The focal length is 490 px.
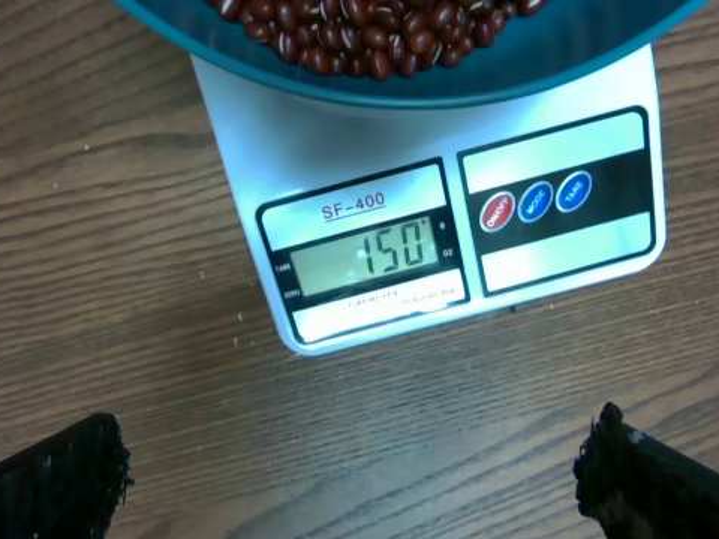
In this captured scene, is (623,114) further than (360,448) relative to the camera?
No

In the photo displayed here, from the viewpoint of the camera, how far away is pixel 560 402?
0.693 feet

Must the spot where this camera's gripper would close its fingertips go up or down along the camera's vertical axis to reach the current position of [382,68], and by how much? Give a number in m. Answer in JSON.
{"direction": "up", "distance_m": 0.089}

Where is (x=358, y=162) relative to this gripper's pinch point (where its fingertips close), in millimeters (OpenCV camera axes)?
(0, -71, 74)

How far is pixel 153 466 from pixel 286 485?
0.192ft

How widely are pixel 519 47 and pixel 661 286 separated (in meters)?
0.131

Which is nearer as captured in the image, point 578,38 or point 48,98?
point 578,38

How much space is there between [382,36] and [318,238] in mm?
73

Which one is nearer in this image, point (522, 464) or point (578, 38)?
point (578, 38)

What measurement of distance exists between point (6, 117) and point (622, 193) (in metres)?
0.233

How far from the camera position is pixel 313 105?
0.165 metres

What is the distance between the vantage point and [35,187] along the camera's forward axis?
18.9 cm

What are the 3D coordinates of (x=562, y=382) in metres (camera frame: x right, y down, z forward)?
(0.088, 0.049, 0.210)

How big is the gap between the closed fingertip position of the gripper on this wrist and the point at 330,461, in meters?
0.129

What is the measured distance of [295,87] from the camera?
8.8 cm

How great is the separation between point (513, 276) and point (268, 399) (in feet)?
0.370

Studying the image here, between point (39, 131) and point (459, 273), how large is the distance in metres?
0.169

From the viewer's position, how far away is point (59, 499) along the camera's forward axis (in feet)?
0.254

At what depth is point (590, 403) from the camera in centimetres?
21.2

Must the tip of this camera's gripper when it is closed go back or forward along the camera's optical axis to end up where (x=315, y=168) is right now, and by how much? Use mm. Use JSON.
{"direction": "forward", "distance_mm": 75}

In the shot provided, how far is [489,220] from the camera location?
17.8 cm

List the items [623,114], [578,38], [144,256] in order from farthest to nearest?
[144,256] → [623,114] → [578,38]

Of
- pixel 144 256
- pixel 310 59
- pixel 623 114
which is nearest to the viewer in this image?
pixel 310 59

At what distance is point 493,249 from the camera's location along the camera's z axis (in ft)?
0.595

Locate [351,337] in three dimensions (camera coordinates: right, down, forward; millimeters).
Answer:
(-3, 26, 189)

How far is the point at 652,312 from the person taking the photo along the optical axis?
20.5 cm

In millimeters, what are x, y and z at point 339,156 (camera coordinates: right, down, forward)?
(-7, -39, 169)
